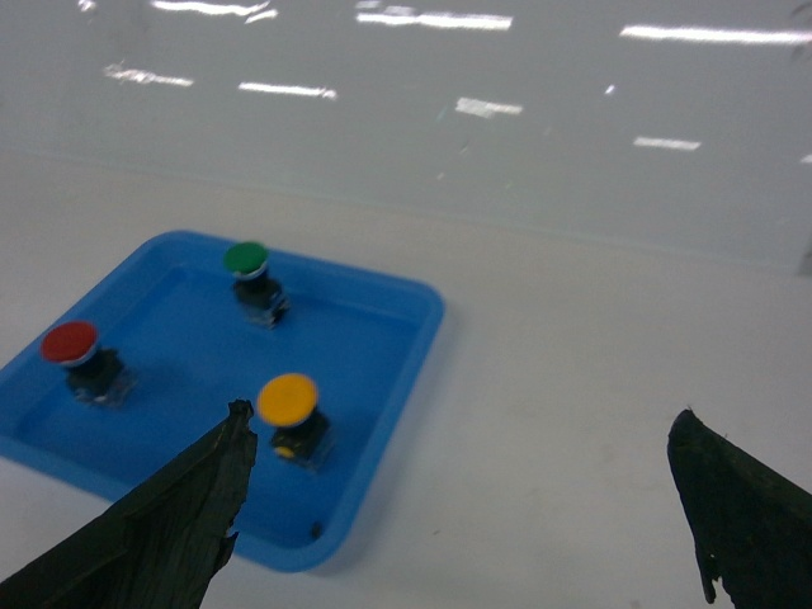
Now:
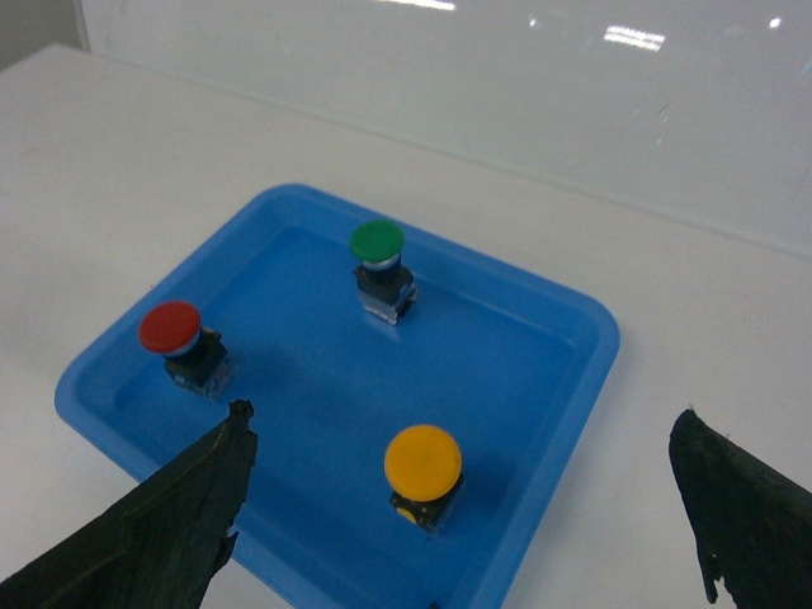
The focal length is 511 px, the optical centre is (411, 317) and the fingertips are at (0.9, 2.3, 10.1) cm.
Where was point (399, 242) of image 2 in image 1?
[263, 255]
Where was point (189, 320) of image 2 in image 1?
[87, 333]
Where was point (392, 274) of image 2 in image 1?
[262, 282]
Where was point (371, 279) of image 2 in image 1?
[247, 291]
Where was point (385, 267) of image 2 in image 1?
[254, 276]
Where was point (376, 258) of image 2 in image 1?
[246, 269]
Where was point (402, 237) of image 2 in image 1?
[267, 251]
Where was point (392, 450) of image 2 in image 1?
[263, 395]
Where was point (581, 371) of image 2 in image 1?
[415, 337]
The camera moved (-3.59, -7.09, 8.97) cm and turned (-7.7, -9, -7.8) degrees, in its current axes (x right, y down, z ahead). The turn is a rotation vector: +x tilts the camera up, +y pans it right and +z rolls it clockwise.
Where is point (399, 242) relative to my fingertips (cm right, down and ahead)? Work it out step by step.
Match in image 1: (263, 255)
Lens distortion: small
Corrected for the turn = (263, 255) rotated by (7.7, 9, 7.8) degrees = (358, 173)
Shift in y = 173 - 242 = -69 px
Pixels from centre = 173 - 317 = -144 px
Depth = (focal length * move down - pixels from centre * move ahead) / shift = (511 * (-7.09) - (-144) * 8.97) / (-69) = (-3622.99 - (-1291.68)) / (-69) = -2331.31 / (-69) = 33.8 cm
Right of the camera = (x - centre x) * depth / focal length = (399 - 411) * 33.8 / 511 = -0.8 cm
Down from the camera = (y - centre y) * depth / focal length = (242 - 317) * 33.8 / 511 = -5.0 cm
Offset = (right, down, depth) - fingertips = (-0.8, -5.0, 33.8) - (0.9, 2.3, 10.1) = (-1.7, -7.3, 23.7) cm
Would closing now pinch that exact spot? no
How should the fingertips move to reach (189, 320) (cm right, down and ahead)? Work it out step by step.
Match in image 1: (87, 333)
Lens distortion: small
Corrected for the turn = (87, 333) rotated by (7.7, 9, 7.8) degrees = (193, 230)
Shift in y = 230 - 320 = -90 px
Pixels from centre = 230 - 317 = -87 px
Depth = (focal length * move down - pixels from centre * move ahead) / shift = (511 * (-7.09) - (-87) * 8.97) / (-90) = (-3622.99 - (-780.39)) / (-90) = -2842.6 / (-90) = 31.6 cm
Right of the camera = (x - centre x) * depth / focal length = (189 - 411) * 31.6 / 511 = -13.7 cm
Down from the camera = (y - centre y) * depth / focal length = (320 - 317) * 31.6 / 511 = 0.2 cm
Offset = (right, down, depth) - fingertips = (-13.7, 0.2, 31.6) - (0.9, 2.3, 10.1) = (-14.6, -2.1, 21.5) cm
Would closing now pinch that exact spot? no
